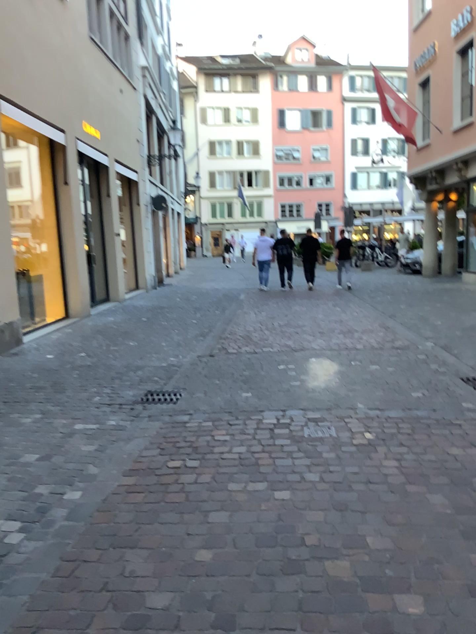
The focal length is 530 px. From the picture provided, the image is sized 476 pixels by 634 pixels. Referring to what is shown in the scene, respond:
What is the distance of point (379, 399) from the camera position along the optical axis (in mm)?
4410

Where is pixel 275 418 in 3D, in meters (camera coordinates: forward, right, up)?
(4.06, 0.30, -0.84)

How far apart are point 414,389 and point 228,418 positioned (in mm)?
1715

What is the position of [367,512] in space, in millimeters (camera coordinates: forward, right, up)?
(2543, 629, -982)

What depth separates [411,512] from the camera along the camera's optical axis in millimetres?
2521

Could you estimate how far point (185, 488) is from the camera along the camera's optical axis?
292 centimetres

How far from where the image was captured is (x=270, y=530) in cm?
243

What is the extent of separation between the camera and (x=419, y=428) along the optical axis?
3.67 metres

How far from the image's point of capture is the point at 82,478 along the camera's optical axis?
3150mm

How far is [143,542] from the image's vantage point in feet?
7.87

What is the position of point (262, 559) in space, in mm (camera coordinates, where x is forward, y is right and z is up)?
(2203, 108, -1049)

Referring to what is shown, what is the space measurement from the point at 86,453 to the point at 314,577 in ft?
6.53

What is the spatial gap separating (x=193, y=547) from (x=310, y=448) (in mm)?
1265

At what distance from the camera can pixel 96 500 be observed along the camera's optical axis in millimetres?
2857

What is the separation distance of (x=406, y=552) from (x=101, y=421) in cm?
272

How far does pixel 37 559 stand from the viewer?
2.31 m
